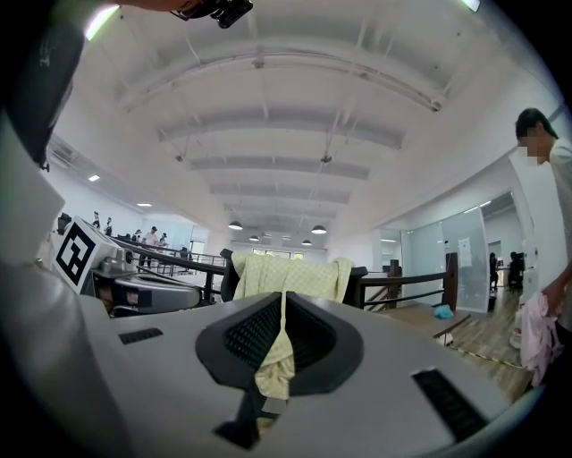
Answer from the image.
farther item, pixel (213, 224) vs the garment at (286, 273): Pixel (213, 224).
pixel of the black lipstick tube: No black lipstick tube visible.
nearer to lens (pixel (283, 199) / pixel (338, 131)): Pixel (338, 131).
